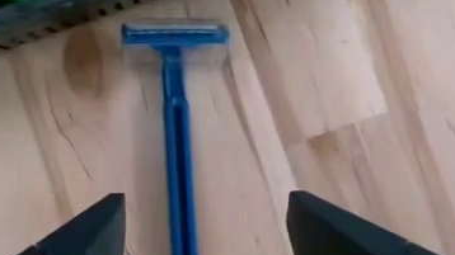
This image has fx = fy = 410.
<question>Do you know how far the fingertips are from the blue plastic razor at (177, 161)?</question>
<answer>about 5.1 centimetres</answer>
